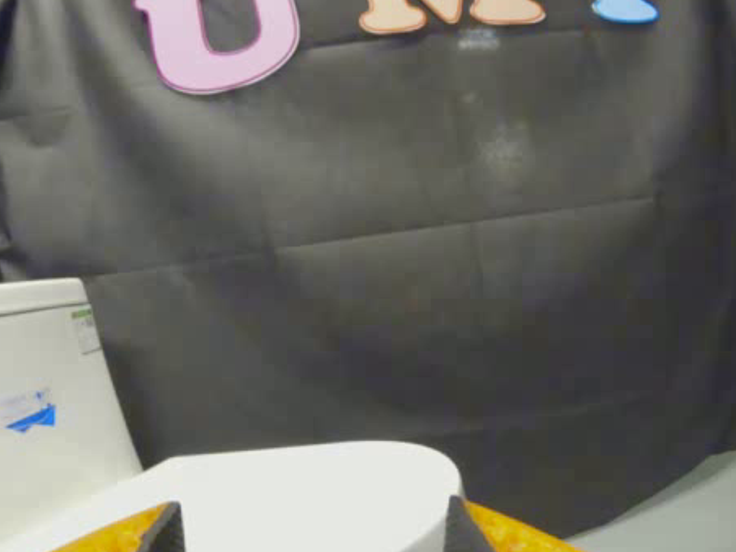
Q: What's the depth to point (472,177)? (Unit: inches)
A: 31.9 in
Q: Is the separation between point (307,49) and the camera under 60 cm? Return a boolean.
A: False
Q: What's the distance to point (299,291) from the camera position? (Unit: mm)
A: 820 mm
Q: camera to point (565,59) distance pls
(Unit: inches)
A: 31.7 in
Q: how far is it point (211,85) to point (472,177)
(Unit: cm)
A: 46.6 cm
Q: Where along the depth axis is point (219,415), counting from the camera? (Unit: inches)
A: 32.7 in
